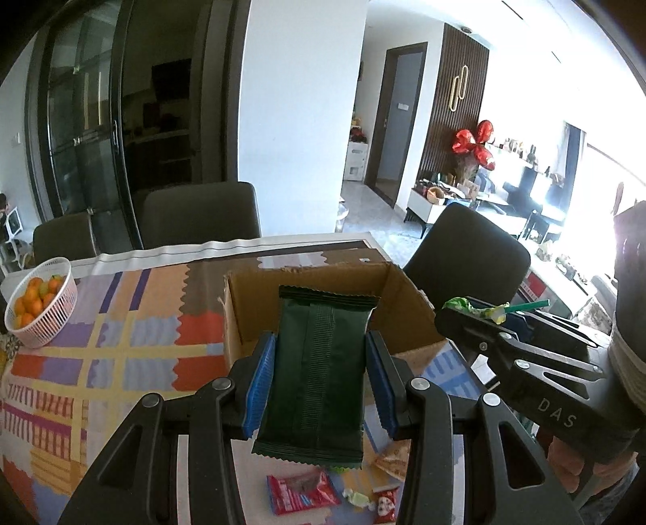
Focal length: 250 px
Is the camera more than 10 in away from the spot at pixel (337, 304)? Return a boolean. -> false
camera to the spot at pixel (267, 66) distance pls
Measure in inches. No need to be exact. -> The camera is 34 in from the spot at pixel (267, 66).
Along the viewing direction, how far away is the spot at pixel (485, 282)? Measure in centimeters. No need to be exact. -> Close to 64 cm.
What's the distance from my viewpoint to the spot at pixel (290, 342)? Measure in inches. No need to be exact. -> Estimated at 5 in.
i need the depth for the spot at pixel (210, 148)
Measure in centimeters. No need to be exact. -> About 121 cm from the camera.
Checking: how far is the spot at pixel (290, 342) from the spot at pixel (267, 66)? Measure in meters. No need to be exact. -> Looks like 1.30 m.
